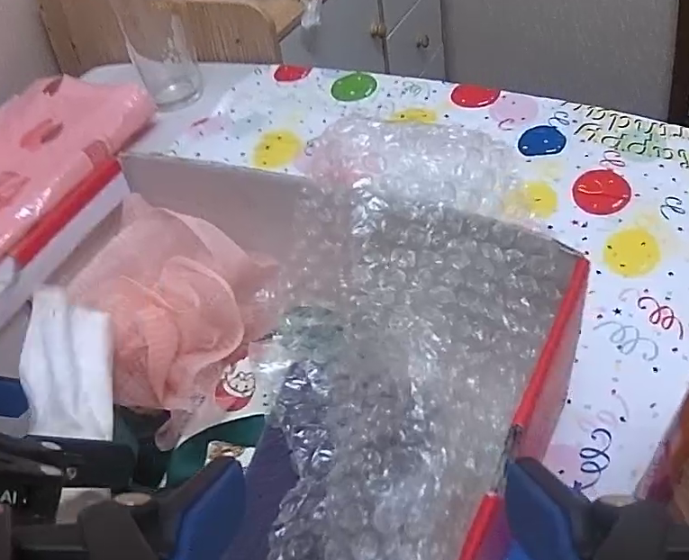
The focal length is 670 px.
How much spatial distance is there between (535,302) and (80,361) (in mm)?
207

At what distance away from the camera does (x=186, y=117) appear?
624mm

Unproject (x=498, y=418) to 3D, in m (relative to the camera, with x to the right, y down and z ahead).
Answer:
(0.055, 0.049, 0.233)

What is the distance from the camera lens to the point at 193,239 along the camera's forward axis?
0.354 metres

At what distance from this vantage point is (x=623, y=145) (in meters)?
0.506

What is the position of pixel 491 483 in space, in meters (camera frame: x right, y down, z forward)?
(0.050, 0.069, 0.218)

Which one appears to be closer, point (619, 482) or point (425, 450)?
point (425, 450)

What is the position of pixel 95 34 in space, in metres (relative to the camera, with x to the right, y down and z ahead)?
(-0.307, -0.303, 0.750)

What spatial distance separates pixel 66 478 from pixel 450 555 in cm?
13.5

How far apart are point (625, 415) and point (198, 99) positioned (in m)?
0.497

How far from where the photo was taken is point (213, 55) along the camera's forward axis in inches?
28.02

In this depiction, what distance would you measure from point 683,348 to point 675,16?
911mm

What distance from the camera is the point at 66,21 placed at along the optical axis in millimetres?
753

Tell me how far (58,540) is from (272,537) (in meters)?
0.159

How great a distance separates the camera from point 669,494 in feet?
0.786

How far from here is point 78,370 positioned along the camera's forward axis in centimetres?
29.7

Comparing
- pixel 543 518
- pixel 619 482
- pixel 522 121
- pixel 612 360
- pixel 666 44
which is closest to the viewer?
pixel 543 518

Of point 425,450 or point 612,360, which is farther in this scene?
point 612,360

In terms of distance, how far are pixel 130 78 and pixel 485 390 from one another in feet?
2.047

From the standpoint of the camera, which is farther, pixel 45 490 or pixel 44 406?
pixel 44 406

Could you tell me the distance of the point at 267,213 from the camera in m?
0.363

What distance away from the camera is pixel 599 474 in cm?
31.7

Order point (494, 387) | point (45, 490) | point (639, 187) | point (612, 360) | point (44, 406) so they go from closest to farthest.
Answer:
point (45, 490)
point (494, 387)
point (44, 406)
point (612, 360)
point (639, 187)
